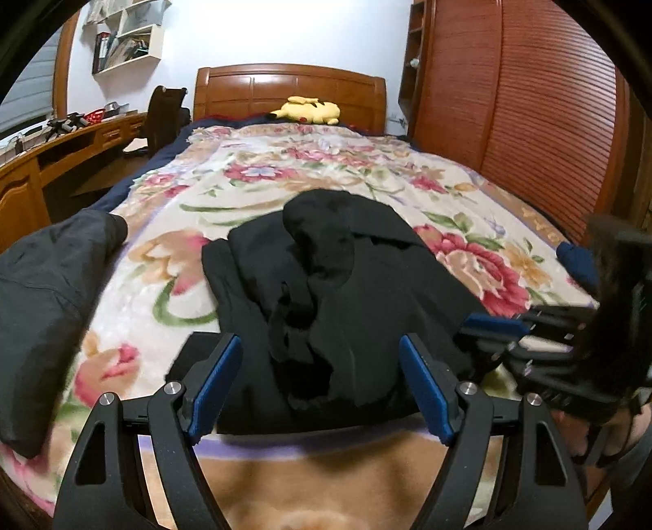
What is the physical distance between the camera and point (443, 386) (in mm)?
72

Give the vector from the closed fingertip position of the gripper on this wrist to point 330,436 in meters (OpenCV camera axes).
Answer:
(0.008, 0.079, 0.021)

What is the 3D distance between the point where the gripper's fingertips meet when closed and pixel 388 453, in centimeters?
10.4

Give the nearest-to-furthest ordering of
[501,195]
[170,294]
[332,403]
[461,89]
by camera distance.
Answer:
1. [332,403]
2. [170,294]
3. [501,195]
4. [461,89]

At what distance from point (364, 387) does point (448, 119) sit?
1.568 meters

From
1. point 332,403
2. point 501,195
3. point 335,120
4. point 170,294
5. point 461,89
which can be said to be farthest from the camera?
point 335,120

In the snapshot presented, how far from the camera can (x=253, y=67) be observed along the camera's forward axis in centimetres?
125.9

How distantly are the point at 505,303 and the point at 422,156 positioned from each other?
2.984 feet

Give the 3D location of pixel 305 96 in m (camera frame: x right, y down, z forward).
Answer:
(-0.097, -1.234, 1.433)

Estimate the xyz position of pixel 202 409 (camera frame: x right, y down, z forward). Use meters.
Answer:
(-0.037, 0.043, 0.065)

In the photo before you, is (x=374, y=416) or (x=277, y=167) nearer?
(x=374, y=416)

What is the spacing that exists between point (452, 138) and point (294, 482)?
1.562m

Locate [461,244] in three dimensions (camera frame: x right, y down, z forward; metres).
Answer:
(0.272, -0.058, 0.428)

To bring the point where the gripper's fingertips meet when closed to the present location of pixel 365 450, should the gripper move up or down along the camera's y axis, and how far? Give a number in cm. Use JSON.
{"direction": "down", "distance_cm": 8.7}

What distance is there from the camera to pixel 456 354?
14.4 centimetres

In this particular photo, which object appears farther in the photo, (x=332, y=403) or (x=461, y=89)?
(x=461, y=89)

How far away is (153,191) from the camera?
1.677ft

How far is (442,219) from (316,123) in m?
1.234

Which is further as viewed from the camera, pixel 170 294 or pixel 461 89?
pixel 461 89

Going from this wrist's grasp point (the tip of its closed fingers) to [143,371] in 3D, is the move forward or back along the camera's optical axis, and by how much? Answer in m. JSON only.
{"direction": "forward", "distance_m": 0.042}

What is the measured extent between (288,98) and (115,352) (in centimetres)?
178.6

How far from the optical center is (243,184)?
0.554 metres

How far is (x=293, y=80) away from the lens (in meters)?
1.362

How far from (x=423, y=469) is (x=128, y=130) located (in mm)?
1939

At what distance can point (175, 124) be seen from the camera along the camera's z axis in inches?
41.50

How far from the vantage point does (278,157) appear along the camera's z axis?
80.7 centimetres

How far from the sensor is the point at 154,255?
12.23 inches
